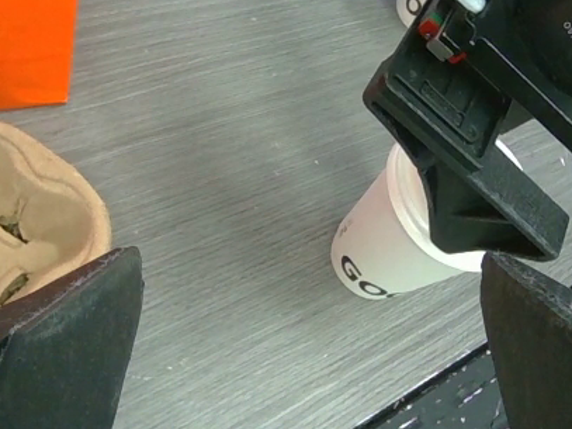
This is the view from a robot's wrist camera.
Between point 301,294 and point 388,63, the one that comes first in depth is point 388,63.
Between point 85,166 and point 440,273, the one that comes first in depth is point 440,273.
Between point 506,159 and point 118,242, the one that comes first in depth is point 506,159.
Point 295,169 is at a depth of 44 cm.
The distance separating point 295,169 and point 118,242 is roughly 14 cm.
